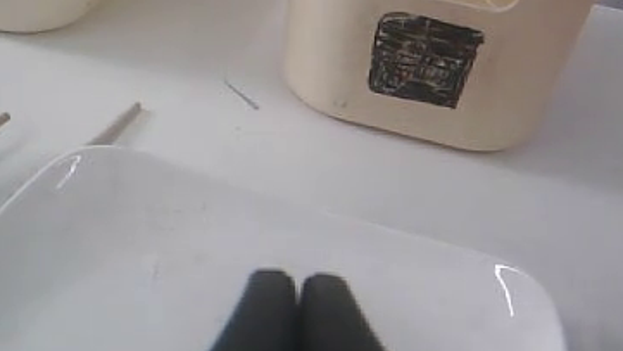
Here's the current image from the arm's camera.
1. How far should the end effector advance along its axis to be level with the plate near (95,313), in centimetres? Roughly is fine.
19 cm
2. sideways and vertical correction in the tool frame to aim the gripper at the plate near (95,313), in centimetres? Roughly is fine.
Left by 8 cm, then down by 12 cm
